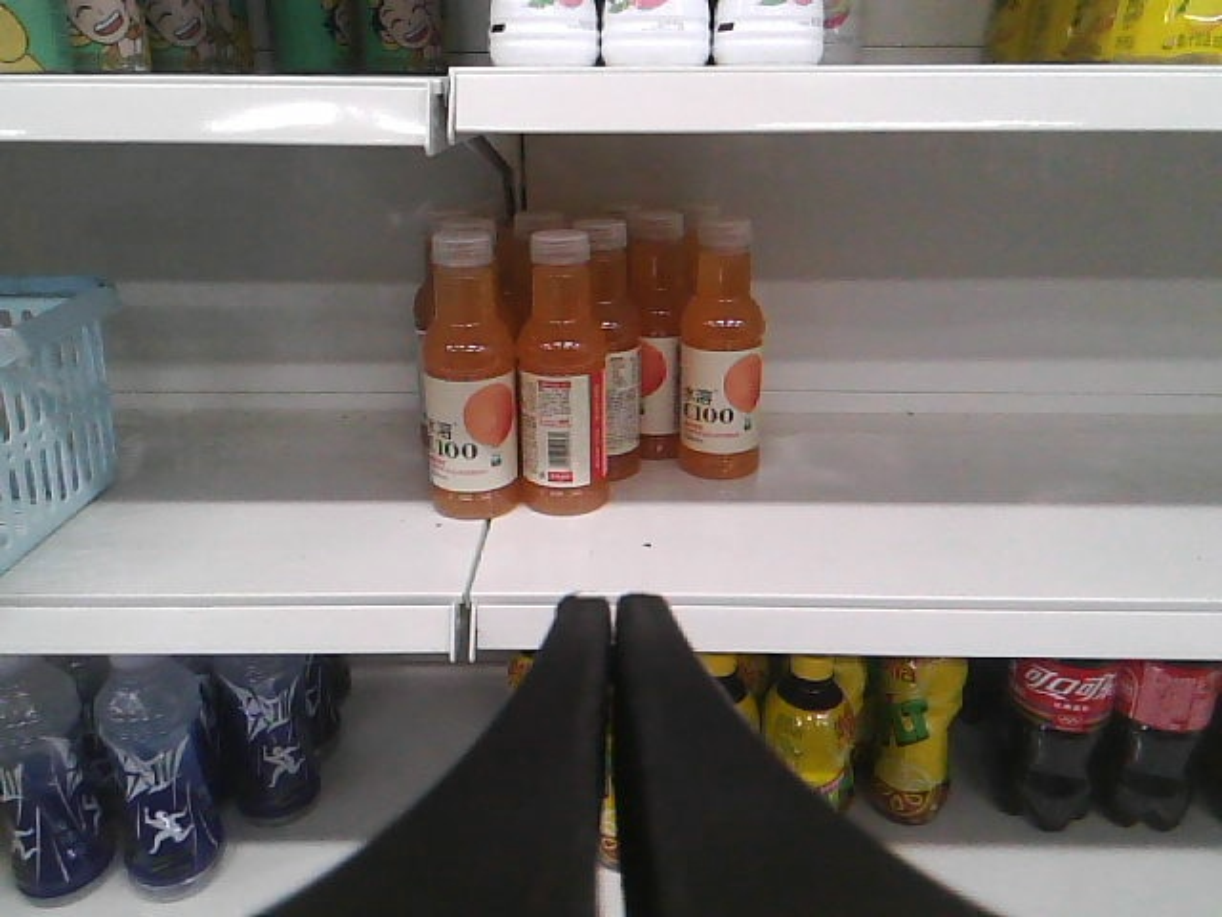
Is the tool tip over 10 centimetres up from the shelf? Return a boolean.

true

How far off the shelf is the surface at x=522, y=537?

0.0 centimetres

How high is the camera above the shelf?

30.5 centimetres

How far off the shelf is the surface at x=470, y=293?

16.0 centimetres

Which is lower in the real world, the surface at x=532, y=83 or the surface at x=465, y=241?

the surface at x=465, y=241

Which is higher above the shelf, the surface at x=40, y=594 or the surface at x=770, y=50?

the surface at x=770, y=50

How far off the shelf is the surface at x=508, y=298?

14.8 centimetres

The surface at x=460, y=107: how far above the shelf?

28.2 centimetres

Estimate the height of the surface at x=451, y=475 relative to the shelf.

3.2 centimetres

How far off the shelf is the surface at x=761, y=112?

28.0 centimetres

